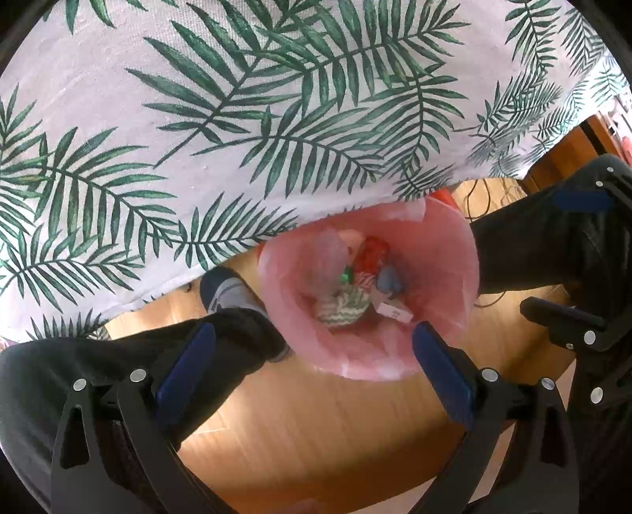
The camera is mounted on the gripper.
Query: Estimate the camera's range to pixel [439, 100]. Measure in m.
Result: The depth is 0.132 metres.
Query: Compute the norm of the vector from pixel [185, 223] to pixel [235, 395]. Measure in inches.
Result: roughly 21.7 inches
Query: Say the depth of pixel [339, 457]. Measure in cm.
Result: Roughly 49.3 centimetres.
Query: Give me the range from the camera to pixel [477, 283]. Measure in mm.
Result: It's about 303 millimetres away.
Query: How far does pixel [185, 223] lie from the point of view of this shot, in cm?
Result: It's about 16.9 centimetres away.
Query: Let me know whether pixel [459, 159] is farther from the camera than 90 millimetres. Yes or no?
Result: yes
